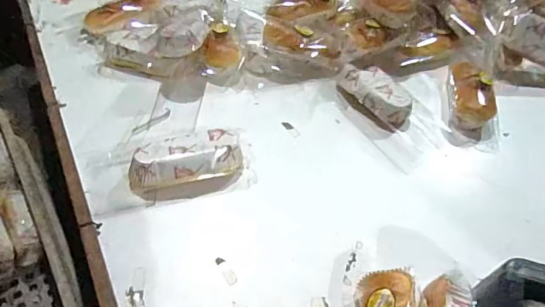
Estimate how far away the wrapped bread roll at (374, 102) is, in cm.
70.4
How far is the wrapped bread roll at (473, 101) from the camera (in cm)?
70.5
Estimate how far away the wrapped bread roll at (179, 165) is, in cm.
57.8
